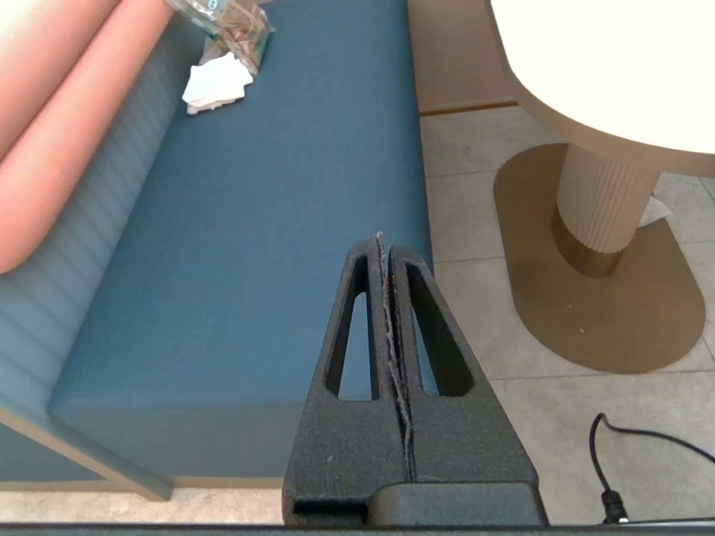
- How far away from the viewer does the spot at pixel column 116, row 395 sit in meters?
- 0.646 m
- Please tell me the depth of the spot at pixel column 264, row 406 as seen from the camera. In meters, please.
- 0.617 m
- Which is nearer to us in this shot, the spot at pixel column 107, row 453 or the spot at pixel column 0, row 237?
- The spot at pixel column 0, row 237
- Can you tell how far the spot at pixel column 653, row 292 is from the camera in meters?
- 1.054 m
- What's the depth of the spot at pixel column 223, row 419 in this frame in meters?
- 0.651 m
